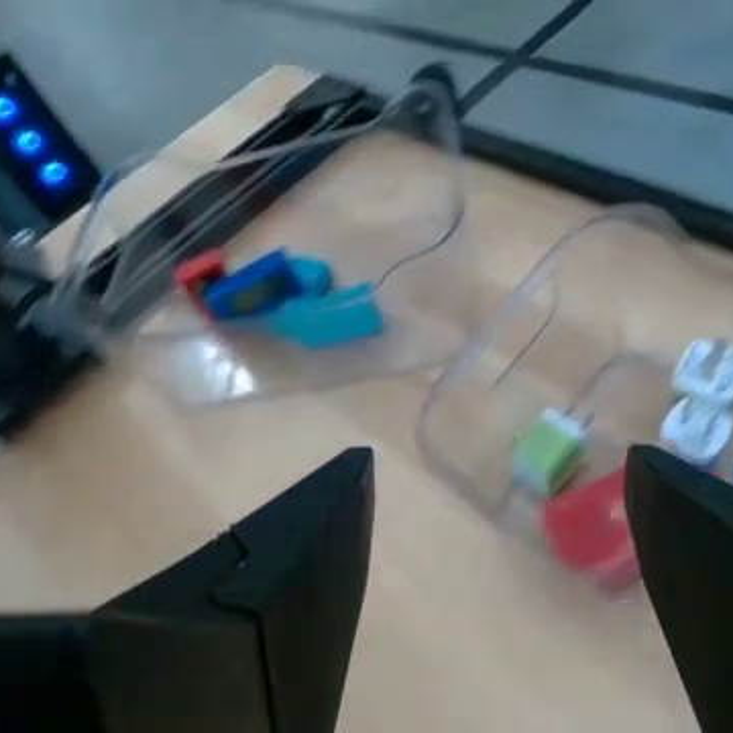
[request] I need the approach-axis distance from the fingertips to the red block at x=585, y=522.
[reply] 17.9 cm.
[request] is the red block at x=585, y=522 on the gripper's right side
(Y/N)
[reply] Y.
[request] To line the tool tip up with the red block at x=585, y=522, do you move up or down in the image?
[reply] Down.
